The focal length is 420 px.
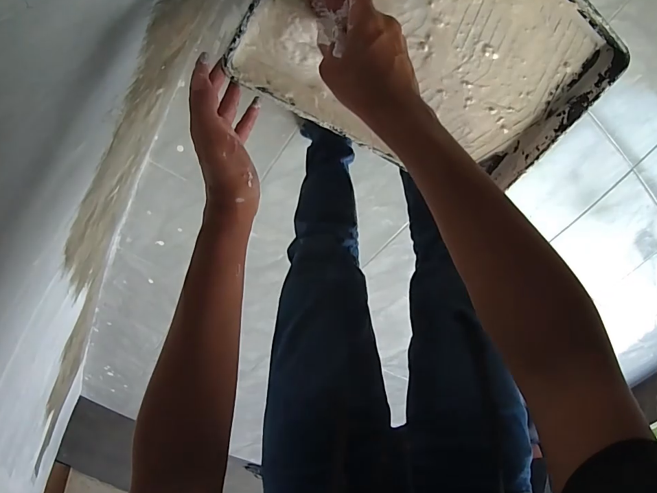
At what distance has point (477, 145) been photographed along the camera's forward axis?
46.8cm

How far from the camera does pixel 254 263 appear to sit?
136.0 centimetres

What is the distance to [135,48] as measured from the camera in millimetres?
461

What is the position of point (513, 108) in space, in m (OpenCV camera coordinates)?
(0.210, -0.157, 0.429)

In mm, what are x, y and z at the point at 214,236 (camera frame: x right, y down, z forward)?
(-90, -8, 328)

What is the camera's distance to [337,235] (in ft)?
2.30

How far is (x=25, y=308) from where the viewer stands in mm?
517

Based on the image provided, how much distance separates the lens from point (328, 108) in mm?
428

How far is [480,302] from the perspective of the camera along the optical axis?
297 millimetres

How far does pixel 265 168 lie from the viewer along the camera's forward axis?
3.461 feet

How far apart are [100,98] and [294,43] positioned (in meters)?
0.26

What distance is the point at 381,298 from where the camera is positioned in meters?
1.38

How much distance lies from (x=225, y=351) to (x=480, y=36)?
39.5cm

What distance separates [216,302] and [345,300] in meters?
0.30

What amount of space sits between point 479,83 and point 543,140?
103mm

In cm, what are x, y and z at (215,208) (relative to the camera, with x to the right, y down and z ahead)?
(-9.1, -3.1, 33.0)

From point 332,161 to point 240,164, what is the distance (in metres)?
0.54
